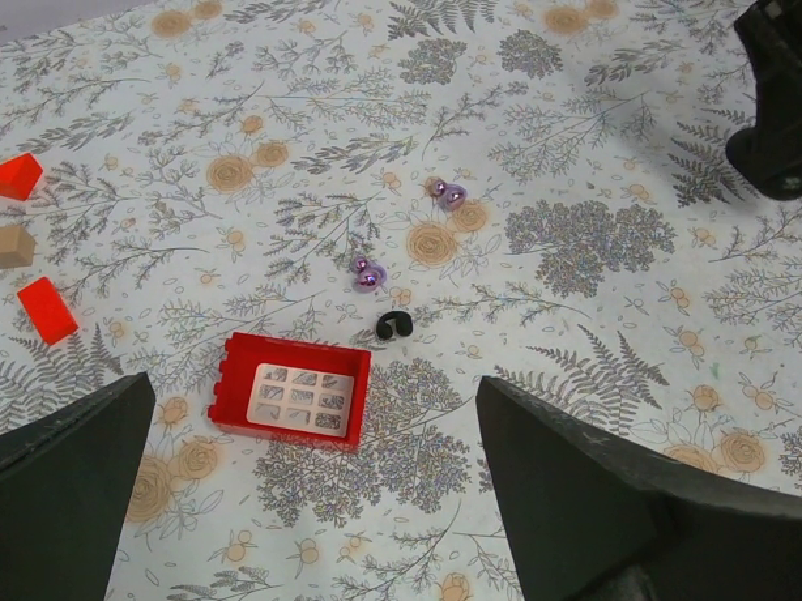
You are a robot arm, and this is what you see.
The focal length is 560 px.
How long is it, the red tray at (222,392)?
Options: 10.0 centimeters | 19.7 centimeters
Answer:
10.0 centimeters
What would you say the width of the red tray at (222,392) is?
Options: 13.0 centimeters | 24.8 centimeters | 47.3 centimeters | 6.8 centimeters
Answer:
6.8 centimeters
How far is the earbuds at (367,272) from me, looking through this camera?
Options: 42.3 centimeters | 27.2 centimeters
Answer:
42.3 centimeters
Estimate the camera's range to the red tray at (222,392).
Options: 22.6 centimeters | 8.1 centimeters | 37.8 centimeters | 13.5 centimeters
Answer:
37.8 centimeters
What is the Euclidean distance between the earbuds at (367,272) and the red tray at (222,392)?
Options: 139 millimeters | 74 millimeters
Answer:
139 millimeters
